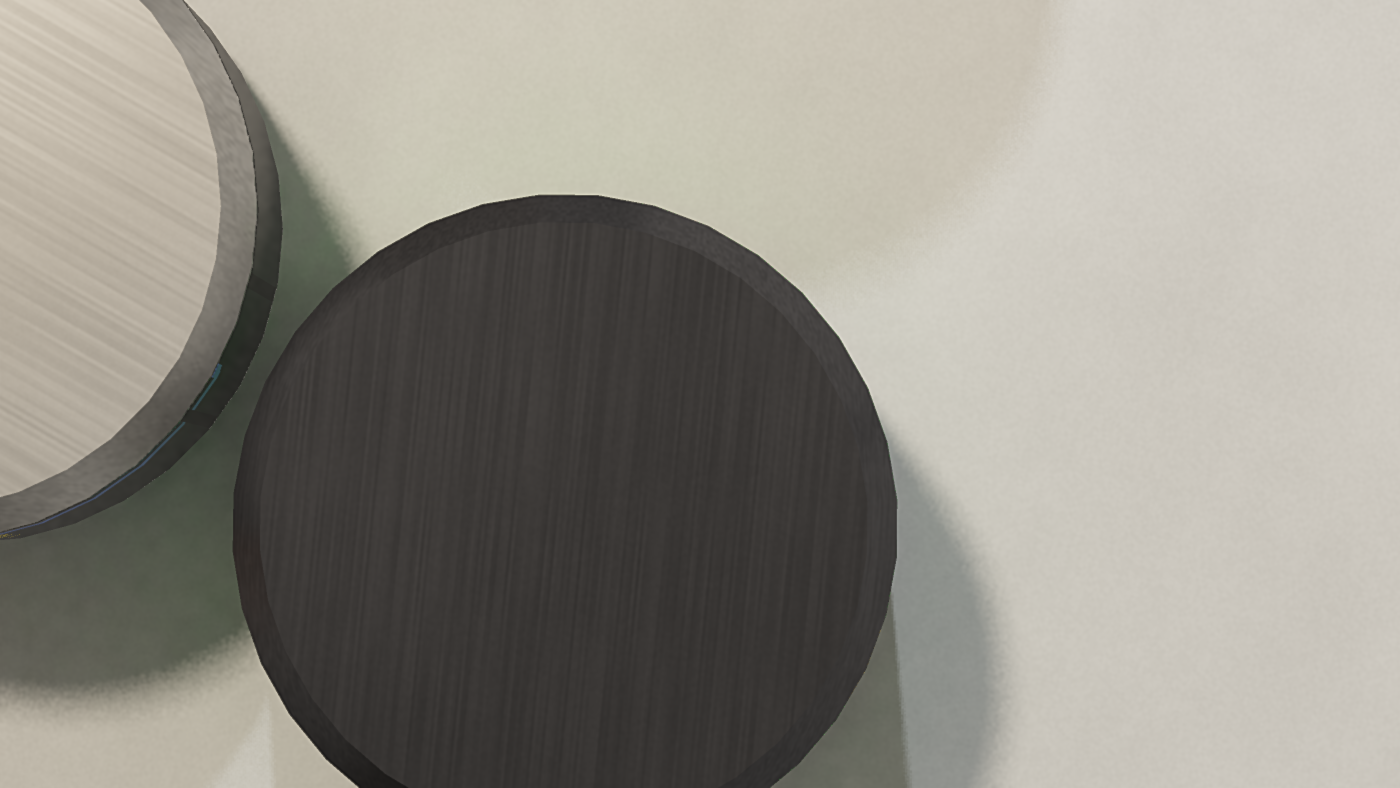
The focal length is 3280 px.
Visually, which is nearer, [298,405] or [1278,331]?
[298,405]

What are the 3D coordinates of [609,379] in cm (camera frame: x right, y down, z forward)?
(-1.1, -0.2, 41.5)

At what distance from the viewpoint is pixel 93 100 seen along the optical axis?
0.42 metres

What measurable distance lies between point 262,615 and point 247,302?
0.04m

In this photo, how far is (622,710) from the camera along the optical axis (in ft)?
1.36

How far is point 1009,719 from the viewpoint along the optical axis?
448 millimetres

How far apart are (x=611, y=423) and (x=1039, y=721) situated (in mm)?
78

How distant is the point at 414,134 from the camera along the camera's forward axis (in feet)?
1.48

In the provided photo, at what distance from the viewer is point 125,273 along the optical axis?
1.362ft

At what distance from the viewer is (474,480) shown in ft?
1.36

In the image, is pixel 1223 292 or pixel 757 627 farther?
pixel 1223 292

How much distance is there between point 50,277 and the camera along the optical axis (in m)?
0.41

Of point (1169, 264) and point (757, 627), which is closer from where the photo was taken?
point (757, 627)

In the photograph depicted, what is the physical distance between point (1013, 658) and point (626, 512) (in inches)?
2.60

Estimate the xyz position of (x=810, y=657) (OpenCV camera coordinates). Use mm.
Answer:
(14, 33, 414)

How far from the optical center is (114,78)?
1.365 feet

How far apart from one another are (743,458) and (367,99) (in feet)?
0.26

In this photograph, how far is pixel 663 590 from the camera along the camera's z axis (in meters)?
0.41

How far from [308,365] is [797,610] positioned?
69 millimetres

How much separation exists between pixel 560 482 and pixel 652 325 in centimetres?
2.3

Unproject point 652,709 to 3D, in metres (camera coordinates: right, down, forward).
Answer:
(-0.006, 0.040, 0.413)
